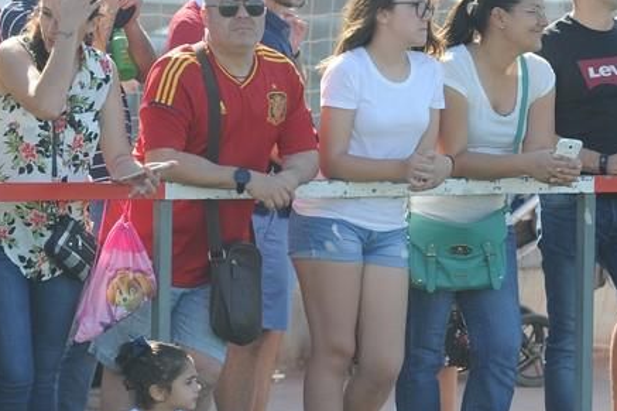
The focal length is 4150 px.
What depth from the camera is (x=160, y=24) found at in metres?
21.6

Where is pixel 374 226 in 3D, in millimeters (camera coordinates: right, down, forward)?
(232, 74, 14475)

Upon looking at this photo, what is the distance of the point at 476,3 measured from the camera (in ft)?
50.0

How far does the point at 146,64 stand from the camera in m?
17.3

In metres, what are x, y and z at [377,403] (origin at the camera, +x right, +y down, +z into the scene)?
(0.25, 0.71, 14.80)

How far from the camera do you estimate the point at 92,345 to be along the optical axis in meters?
14.6

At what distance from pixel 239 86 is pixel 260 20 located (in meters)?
0.24

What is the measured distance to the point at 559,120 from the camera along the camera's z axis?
15.7m

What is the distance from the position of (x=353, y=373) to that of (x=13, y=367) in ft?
5.68

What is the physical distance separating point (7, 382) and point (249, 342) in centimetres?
95

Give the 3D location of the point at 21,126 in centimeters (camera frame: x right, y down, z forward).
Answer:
(-94, -26, 1366)

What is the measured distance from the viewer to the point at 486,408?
15.1m

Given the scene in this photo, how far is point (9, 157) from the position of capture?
13.7 m

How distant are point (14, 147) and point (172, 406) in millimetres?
1034

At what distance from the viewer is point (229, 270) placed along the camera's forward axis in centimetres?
1410

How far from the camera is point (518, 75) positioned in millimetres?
15184

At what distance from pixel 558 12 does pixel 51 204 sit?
1018cm

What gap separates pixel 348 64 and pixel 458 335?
4.57 feet
